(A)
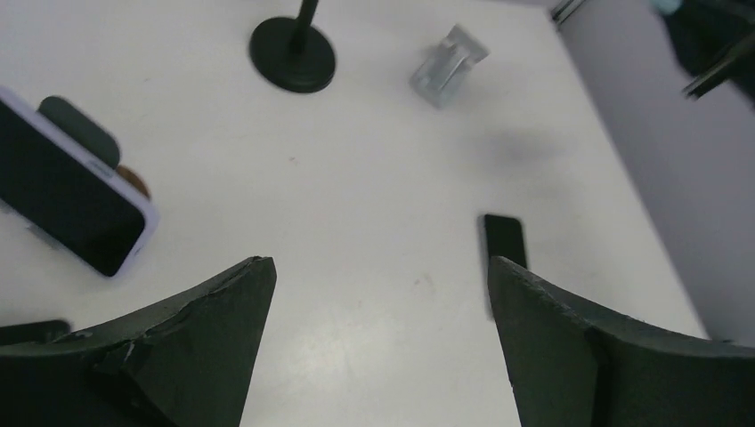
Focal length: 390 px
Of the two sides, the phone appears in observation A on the left.
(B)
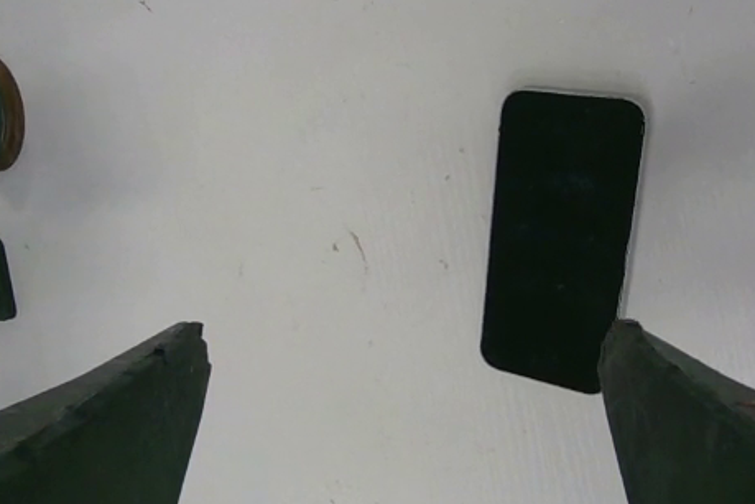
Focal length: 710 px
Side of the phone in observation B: right.
